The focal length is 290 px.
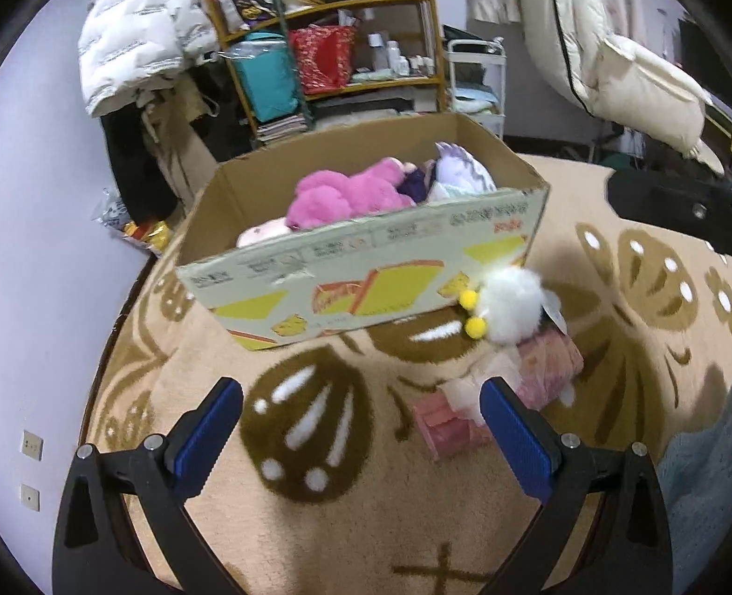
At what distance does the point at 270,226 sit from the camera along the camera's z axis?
0.240m

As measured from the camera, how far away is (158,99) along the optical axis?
1.859ft

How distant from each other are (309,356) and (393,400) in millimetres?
76

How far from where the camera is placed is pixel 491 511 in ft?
0.466

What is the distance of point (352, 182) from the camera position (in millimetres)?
230

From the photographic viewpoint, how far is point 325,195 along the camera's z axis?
0.219m

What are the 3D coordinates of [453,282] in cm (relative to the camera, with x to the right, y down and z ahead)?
(6.5, -1.1, 20.7)

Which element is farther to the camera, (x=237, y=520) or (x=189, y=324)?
(x=189, y=324)

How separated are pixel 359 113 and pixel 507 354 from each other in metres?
1.015

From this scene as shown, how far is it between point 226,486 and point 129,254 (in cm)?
117.8

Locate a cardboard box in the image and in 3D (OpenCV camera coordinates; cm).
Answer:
[366, 283], at (0.0, -0.9, 18.8)

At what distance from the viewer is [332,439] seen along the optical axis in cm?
19.2

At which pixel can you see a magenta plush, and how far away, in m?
(347, 196), 0.226 m

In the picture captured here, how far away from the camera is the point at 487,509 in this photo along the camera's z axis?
0.144 meters

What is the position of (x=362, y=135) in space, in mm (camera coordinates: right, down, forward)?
(-3, -151, 239)

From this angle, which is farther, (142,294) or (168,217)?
(168,217)

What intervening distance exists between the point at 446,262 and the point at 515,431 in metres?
0.128

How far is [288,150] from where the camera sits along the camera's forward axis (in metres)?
0.237

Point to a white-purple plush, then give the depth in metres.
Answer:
(459, 173), 0.206 metres

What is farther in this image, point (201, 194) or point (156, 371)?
point (156, 371)
